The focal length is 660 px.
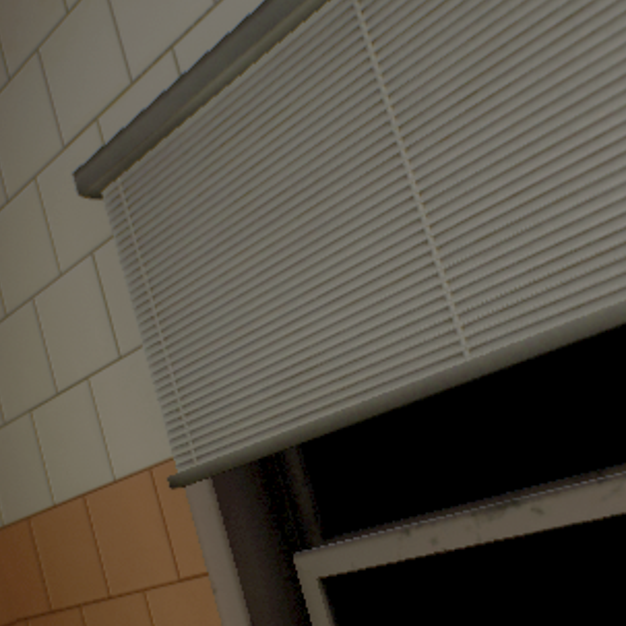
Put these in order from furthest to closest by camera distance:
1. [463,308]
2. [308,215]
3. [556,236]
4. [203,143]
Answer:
[203,143] > [308,215] > [463,308] > [556,236]

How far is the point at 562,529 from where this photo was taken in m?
1.01

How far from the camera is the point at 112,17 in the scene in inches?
60.0

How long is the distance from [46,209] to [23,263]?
154 millimetres

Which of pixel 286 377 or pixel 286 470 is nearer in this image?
pixel 286 377

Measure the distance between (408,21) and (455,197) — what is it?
0.26m

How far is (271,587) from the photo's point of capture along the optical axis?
1.25m

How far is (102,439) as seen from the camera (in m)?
1.49

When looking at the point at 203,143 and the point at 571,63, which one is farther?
the point at 203,143

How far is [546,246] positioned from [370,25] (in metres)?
0.43

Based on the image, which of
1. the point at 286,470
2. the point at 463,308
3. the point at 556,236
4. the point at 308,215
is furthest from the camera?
the point at 286,470

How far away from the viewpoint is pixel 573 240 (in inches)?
33.7

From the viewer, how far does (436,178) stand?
3.20ft

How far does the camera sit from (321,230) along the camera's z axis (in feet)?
3.55

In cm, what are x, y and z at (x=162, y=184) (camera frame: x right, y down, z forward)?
(-28, -22, 130)

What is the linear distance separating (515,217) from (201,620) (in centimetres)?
99

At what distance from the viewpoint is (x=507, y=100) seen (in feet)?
3.03

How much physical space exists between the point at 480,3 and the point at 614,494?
27.9 inches

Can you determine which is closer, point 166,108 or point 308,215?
point 308,215

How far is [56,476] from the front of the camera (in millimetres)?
1589

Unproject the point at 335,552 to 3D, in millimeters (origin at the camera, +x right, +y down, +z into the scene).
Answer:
(45, 471, 1226)

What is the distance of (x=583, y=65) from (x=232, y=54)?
0.56m

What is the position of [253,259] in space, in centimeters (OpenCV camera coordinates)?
(-10, -8, 116)
